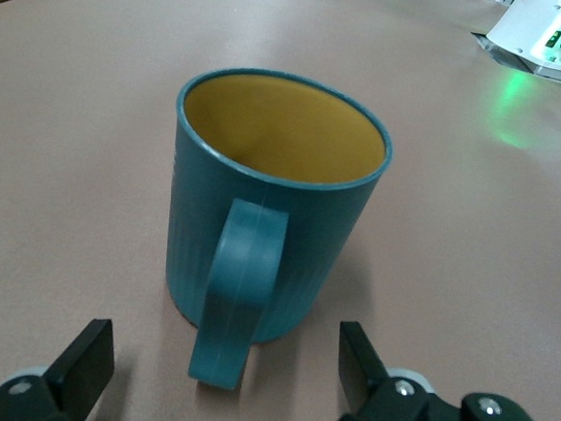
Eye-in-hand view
### need width of the cup at [283, 158]
Use meters.
0.069

### Roughly how long would you say the cup at [283, 158] is in meters?
0.117

